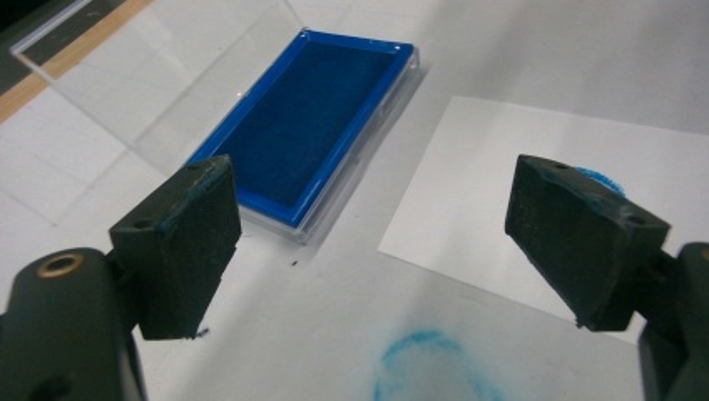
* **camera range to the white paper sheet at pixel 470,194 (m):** 0.174
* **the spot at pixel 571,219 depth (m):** 0.079
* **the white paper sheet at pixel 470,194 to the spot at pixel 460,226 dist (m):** 0.018
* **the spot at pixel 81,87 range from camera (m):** 0.307
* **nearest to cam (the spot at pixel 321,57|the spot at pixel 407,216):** spot at pixel 407,216
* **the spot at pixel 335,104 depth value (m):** 0.207
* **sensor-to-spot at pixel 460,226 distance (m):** 0.166
